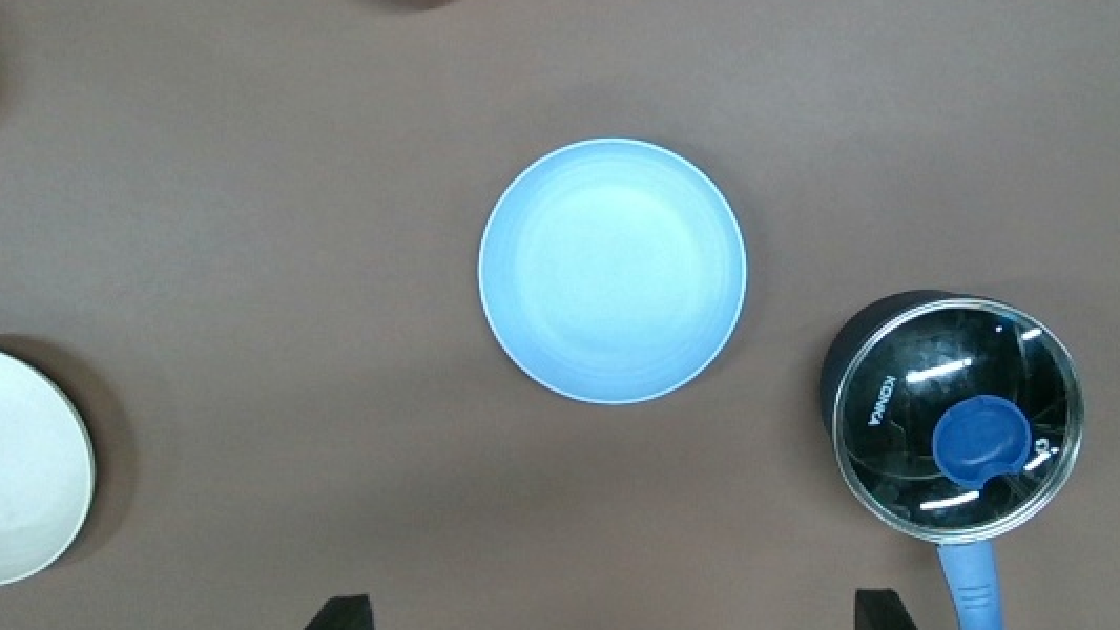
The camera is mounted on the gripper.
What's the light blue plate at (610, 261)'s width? about 19.8 cm
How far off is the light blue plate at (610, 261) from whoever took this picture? about 62.7 cm
